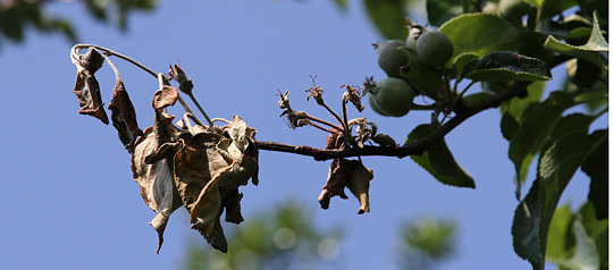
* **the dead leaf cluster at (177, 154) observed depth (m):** 0.526
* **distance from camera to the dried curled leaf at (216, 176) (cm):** 52.0
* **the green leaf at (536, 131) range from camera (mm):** 735
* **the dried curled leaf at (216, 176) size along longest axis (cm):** 6.0
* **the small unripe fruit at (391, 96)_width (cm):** 2.2
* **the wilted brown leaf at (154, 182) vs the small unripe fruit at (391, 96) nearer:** wilted brown leaf
